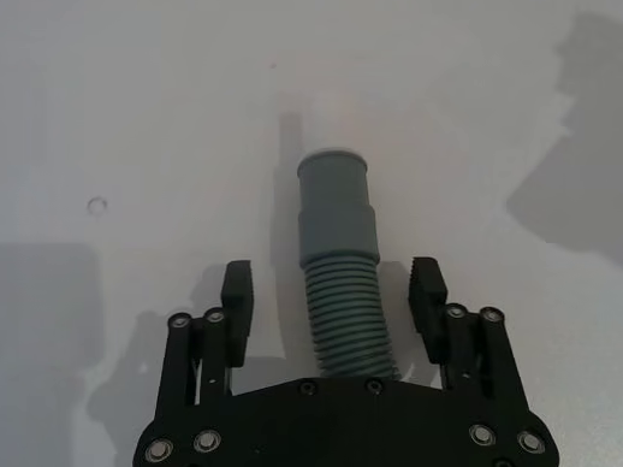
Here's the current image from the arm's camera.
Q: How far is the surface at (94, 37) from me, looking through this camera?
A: 0.229 meters
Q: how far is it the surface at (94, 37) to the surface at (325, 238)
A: 0.163 meters
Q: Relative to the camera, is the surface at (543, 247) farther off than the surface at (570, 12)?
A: Nope
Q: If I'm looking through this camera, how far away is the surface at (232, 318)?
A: 0.153 meters
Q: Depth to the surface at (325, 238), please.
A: 0.160 meters
